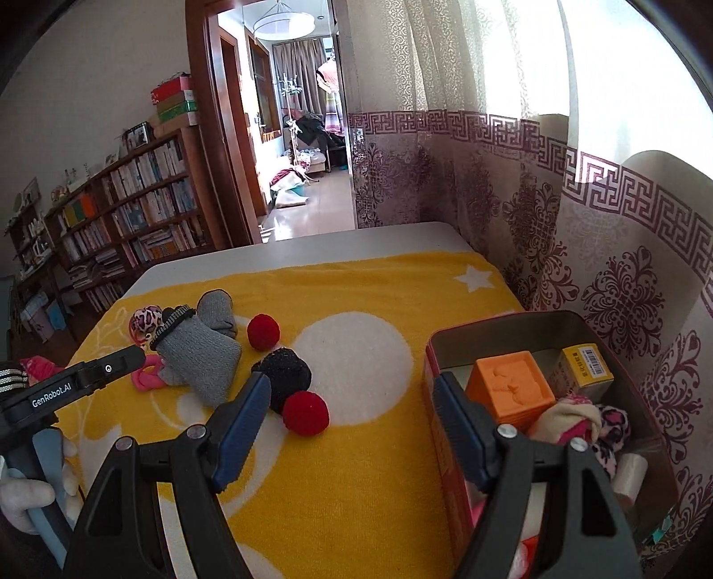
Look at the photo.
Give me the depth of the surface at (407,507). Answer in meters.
Its depth is about 0.157 meters.
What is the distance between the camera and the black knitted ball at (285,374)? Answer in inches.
Depth: 9.0 inches.
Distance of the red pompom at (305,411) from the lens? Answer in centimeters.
Roughly 20.4 centimeters from the viewpoint.
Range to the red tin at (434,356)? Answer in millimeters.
Close to 199 millimeters.
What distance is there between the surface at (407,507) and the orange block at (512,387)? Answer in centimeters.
It's about 11.8 centimeters.
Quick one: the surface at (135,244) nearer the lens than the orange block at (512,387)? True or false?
False.
